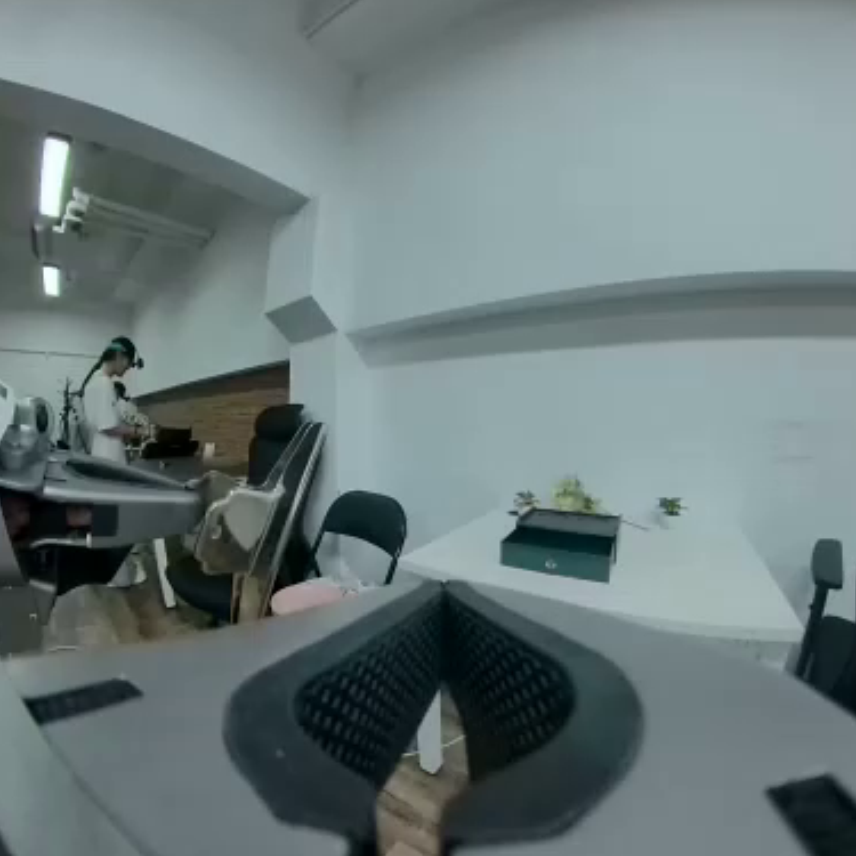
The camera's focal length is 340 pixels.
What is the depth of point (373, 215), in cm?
143.1
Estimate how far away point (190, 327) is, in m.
2.80
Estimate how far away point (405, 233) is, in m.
1.32
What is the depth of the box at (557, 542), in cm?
78.2
